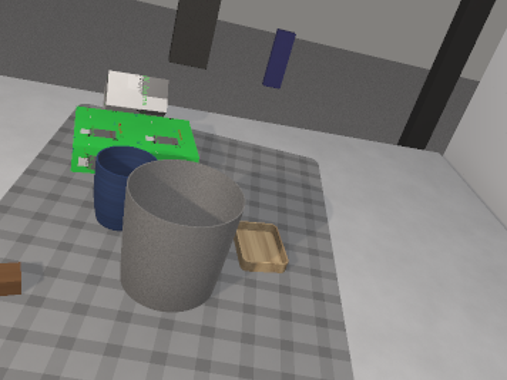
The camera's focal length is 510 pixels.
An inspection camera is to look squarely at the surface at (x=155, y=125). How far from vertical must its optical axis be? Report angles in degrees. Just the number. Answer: 0
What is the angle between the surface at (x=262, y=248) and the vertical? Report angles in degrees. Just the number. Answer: 90
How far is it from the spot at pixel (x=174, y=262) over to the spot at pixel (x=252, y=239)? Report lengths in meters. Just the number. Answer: 0.16
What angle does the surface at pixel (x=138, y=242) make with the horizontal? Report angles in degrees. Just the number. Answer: 87
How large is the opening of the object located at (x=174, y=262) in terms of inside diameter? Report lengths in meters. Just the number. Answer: 0.10
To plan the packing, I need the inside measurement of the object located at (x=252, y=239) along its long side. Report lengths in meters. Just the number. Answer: 0.06
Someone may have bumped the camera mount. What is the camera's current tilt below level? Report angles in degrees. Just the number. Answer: 31
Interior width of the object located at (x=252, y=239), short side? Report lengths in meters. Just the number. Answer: 0.05
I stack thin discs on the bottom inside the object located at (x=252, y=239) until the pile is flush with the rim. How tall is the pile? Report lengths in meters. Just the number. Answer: 0.01
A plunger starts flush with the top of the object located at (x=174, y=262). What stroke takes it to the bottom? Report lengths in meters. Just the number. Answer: 0.09
